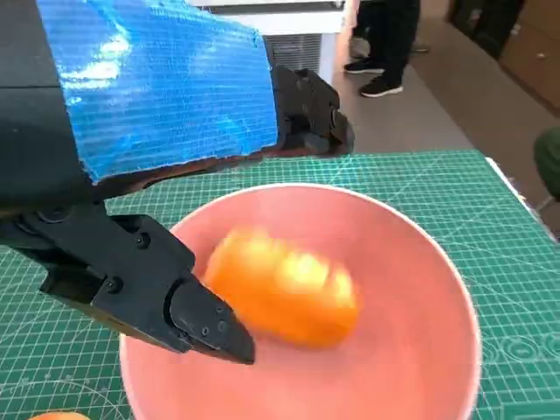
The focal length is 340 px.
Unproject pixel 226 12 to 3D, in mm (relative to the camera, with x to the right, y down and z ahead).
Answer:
(-143, -542, 924)

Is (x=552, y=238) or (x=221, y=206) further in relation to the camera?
(x=552, y=238)

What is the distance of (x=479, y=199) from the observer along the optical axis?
1.269 feet

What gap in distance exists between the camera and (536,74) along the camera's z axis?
1.97 meters

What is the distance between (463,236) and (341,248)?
0.16 meters

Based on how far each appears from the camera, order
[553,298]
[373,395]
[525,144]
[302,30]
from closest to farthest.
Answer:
1. [373,395]
2. [553,298]
3. [302,30]
4. [525,144]

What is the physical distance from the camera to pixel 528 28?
2011mm

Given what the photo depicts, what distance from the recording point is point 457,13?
2689mm

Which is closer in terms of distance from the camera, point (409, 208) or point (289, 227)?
point (289, 227)

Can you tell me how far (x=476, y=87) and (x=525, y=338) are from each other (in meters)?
2.24

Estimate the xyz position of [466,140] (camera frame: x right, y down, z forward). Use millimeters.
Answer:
(932, -356, 1690)

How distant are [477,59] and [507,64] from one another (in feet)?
0.71

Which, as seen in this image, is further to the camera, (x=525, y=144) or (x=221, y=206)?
(x=525, y=144)

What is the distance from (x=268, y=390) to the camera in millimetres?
236

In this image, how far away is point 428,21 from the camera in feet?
9.54

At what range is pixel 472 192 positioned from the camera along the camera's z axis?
394 millimetres

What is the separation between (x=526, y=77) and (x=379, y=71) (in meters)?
0.87

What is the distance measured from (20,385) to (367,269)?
0.27m

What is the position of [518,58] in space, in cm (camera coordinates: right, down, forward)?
(148.0, -95.2, 209.9)

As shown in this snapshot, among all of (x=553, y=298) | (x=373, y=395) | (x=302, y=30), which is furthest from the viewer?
(x=302, y=30)

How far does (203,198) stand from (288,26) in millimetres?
762

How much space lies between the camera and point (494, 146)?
65.29 inches

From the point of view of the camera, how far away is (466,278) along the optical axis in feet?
1.02
